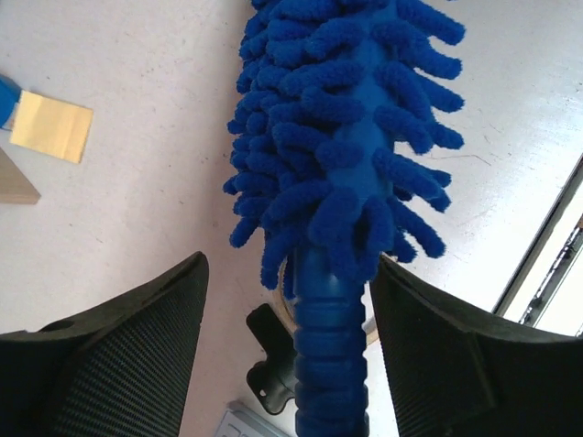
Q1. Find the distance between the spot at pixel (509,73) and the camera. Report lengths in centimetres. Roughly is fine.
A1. 23 cm

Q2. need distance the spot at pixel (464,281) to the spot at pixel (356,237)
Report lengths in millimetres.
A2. 176 mm

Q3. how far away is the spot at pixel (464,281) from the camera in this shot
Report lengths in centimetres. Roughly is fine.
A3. 24 cm

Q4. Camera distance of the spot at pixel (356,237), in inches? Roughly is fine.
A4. 4 in

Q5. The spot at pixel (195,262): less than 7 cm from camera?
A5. No

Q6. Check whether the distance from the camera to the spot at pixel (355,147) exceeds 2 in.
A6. Yes

